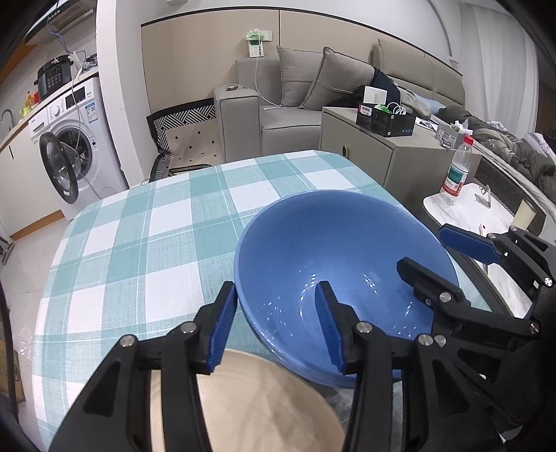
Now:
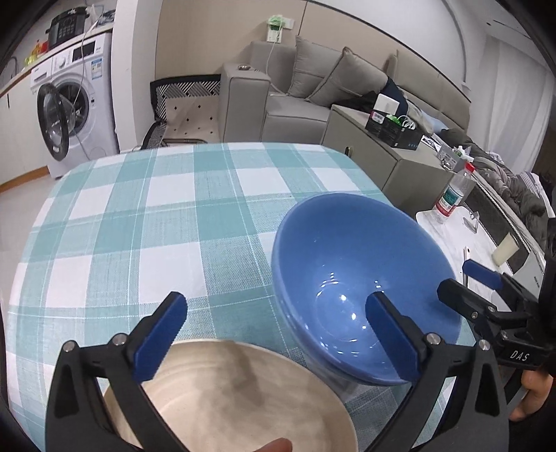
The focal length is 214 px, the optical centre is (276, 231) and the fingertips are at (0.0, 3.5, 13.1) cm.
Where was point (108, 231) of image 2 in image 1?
[117, 262]
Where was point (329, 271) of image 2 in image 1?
[311, 271]
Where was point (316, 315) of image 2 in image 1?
[301, 317]
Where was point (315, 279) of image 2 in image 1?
[298, 282]
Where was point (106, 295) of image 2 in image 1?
[118, 317]
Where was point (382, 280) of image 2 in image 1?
[372, 273]
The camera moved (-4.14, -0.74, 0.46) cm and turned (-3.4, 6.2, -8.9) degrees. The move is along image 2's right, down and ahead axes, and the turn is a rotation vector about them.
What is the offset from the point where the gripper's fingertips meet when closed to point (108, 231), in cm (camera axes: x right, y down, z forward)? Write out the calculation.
In image 1: (117, 262)
Lens distortion: too large to triangulate
Depth by eye ≈ 22.4 cm
Right of the camera ≈ -22.8 cm
Down from the camera ≈ 0.0 cm
Offset = (right, down, depth) − fingertips = (-22.8, 0.0, 22.4) − (0.0, 3.5, 13.1) = (-22.8, -3.5, 9.3) cm
Would closing now pinch that exact spot? no
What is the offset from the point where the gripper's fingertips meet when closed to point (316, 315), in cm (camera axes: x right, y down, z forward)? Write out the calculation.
In image 1: (301, 317)
Lens distortion: small
With the camera's turn undone = (301, 317) rotated by (3.4, -6.2, 8.9) degrees = (265, 303)
Parallax in x = 265 − 316 = -51 px
Pixels from centre = 265 − 276 = -11 px
Depth = (focal length × move right − pixels from centre × move ahead) / parallax = (214 × (-4.14) − (-11) × 0.46) / (-51) = (-885.96 − (-5.06)) / (-51) = -880.9 / (-51) = 17.3 cm
Right of the camera ≈ 3.5 cm
Down from the camera ≈ 7.3 cm
Offset = (right, down, depth) − fingertips = (3.5, 7.3, 17.3) − (0.0, 3.5, 13.1) = (3.5, 3.8, 4.2) cm
Would closing now pinch that exact spot? no
